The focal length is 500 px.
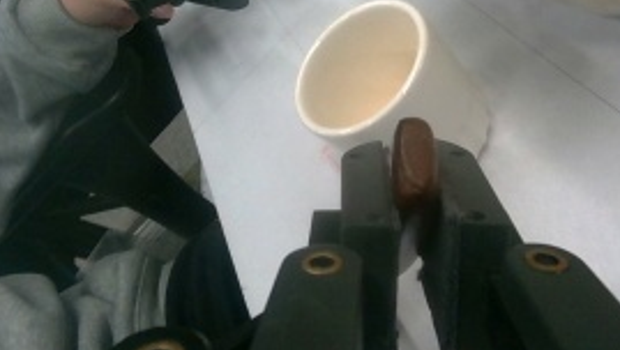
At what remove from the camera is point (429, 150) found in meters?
0.092

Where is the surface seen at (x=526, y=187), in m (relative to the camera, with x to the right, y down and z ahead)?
(0.091, 0.005, 0.202)

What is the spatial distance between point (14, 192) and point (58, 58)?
13.9 centimetres

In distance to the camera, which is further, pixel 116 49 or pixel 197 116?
pixel 116 49

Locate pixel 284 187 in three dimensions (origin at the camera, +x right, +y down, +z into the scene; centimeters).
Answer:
(-1.4, 0.7, 30.2)

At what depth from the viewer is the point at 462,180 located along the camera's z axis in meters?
0.089

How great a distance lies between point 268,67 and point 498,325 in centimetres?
31.1

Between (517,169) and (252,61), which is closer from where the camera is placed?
(517,169)

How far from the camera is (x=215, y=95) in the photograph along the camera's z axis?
393mm

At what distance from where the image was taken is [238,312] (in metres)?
0.395

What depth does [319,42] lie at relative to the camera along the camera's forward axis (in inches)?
8.54

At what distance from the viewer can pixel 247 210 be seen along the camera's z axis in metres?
0.316

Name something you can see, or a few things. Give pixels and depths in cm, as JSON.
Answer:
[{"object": "cup", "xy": [367, 74], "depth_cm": 23.3}]

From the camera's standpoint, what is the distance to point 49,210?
55.9 centimetres

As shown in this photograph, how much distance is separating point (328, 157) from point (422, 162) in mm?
199

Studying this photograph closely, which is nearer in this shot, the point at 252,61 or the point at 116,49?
the point at 252,61

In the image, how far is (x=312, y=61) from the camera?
217 millimetres

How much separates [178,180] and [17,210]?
0.513 feet
